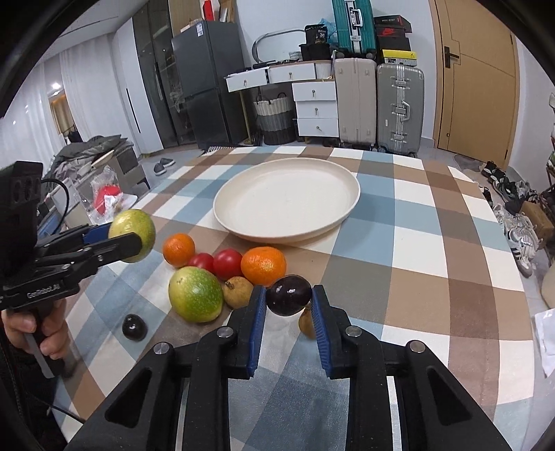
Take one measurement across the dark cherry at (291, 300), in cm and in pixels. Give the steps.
True size: about 2.3 cm
Opposite edges: (279, 279), (298, 312)
Size in the image = sqrt((298 - 279)^2 + (312 - 279)^2) = 38 px
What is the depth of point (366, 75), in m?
1.087
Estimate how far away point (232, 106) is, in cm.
176.9
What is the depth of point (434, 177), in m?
0.313
